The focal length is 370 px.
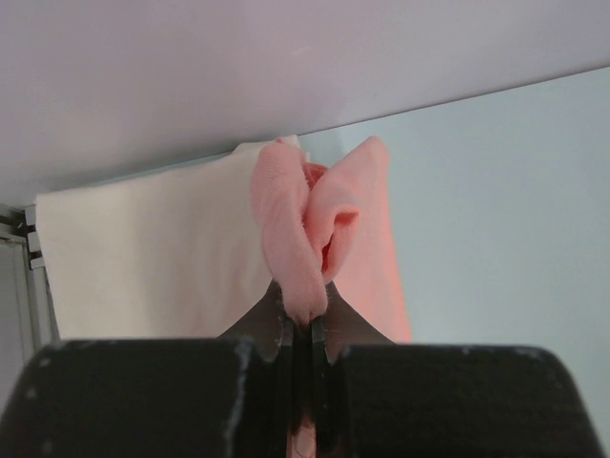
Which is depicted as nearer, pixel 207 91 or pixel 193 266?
pixel 207 91

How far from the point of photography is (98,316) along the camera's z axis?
0.33m

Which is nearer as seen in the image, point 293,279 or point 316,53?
point 293,279

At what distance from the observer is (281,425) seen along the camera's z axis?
0.06 m

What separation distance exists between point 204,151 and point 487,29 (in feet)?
0.90

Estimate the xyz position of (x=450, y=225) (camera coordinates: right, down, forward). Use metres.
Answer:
(0.148, -0.007, 0.387)

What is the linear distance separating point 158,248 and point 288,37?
214 mm

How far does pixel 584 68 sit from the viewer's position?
425 millimetres

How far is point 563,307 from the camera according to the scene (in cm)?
37.3

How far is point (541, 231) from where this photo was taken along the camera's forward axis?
38.9 cm

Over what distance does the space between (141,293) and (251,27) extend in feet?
0.79

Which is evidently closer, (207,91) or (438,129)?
(207,91)

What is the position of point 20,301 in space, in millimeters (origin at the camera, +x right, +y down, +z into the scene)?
(-293, 70, 375)

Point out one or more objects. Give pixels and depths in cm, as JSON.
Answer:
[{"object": "salmon-pink t-shirt", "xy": [307, 218], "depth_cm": 12.6}, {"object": "cream-white t-shirt", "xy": [152, 258], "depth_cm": 34.1}]

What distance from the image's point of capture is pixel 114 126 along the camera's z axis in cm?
29.2

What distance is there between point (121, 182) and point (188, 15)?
7.85 inches

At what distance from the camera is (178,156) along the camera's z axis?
0.37 m

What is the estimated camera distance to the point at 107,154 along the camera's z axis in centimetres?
33.1
